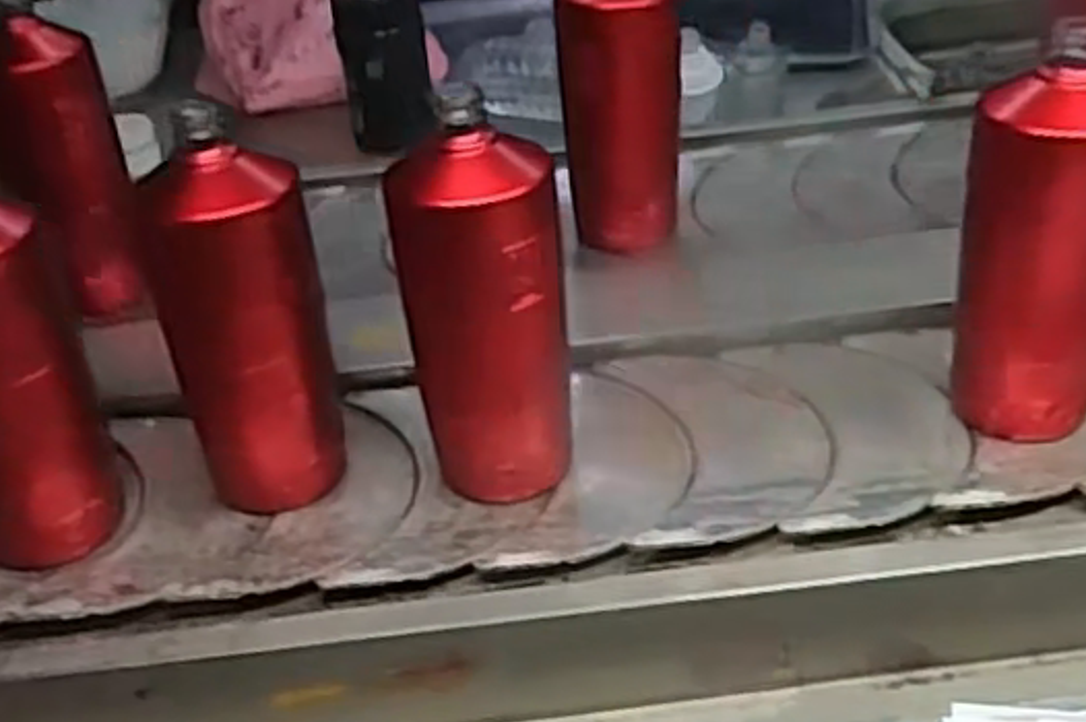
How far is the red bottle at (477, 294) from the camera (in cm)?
65.0
